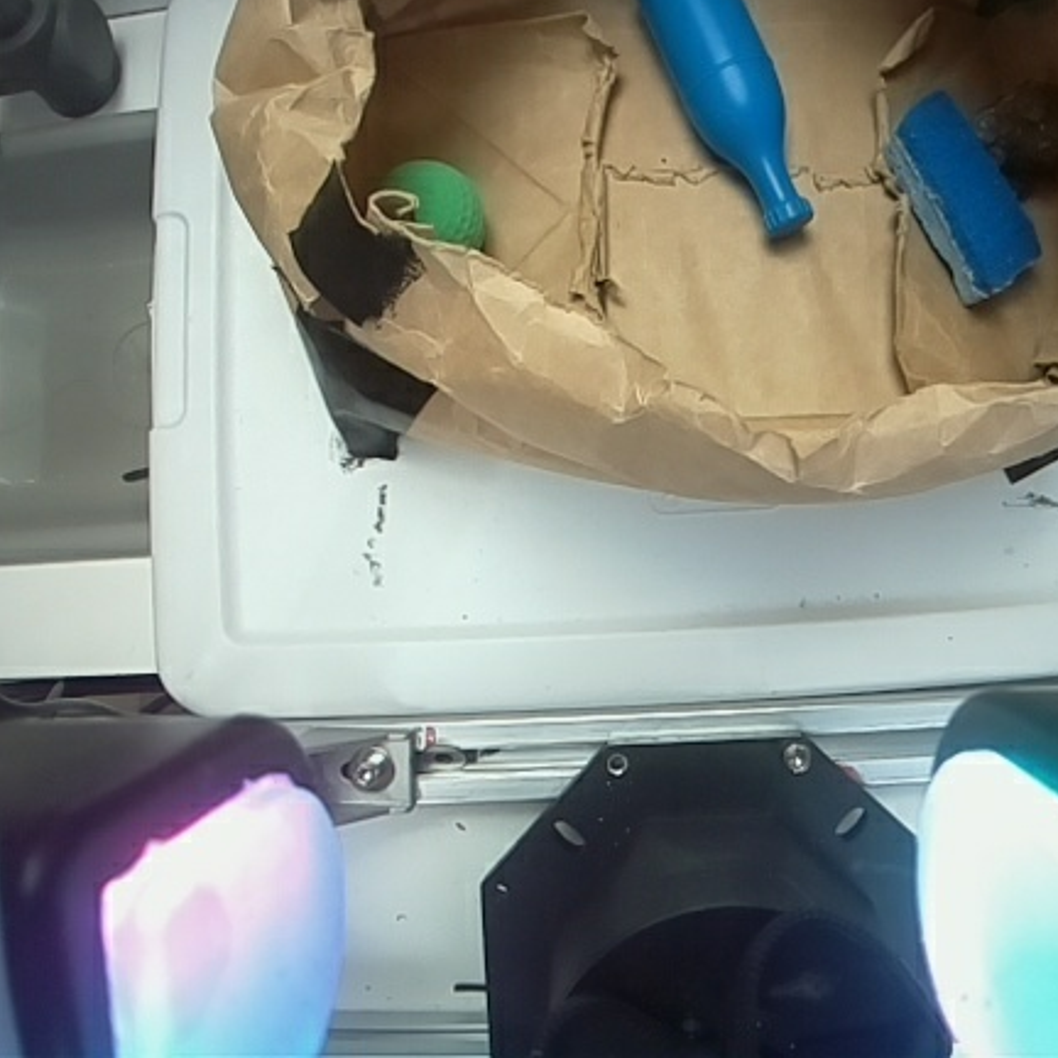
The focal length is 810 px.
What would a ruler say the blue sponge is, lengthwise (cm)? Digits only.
7
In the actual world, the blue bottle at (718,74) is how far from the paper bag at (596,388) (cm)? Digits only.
16
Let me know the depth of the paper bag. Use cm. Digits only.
17
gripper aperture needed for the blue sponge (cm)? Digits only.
3
